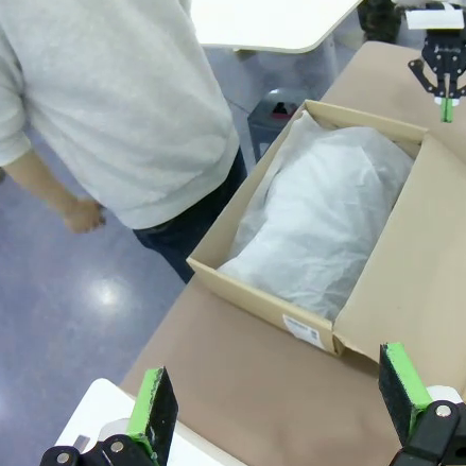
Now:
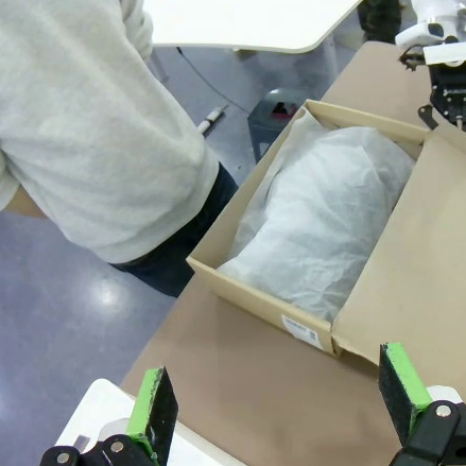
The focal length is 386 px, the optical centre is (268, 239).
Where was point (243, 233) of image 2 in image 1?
[243, 233]
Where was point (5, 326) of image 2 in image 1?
[6, 326]
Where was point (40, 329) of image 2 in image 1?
[41, 329]
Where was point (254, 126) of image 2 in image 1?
[254, 126]
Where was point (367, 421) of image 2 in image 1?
[367, 421]
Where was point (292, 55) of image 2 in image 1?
[292, 55]
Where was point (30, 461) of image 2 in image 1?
[30, 461]
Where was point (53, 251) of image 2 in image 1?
[53, 251]
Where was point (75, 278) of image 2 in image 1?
[76, 278]
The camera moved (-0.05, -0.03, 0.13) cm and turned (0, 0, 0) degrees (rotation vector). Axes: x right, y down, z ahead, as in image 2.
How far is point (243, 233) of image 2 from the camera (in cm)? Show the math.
Match in image 1: (243, 233)
Lens distortion: small
Corrected for the turn = (243, 233) rotated by (0, 0, 0) degrees = (243, 233)
Disparity in x = 243 − 243 = 0 px, too small to triangulate
Depth ≈ 56.4 cm
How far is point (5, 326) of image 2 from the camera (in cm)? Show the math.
Match in image 1: (6, 326)
Lens distortion: too large to triangulate
Depth ≈ 185.0 cm
